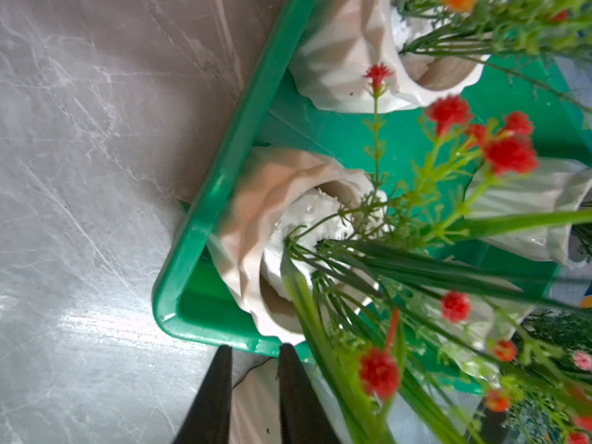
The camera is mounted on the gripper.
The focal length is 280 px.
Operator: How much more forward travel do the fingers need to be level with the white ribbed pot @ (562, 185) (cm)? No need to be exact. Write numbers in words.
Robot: Fifteen centimetres.
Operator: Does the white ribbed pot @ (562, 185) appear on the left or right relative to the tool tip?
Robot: Right.
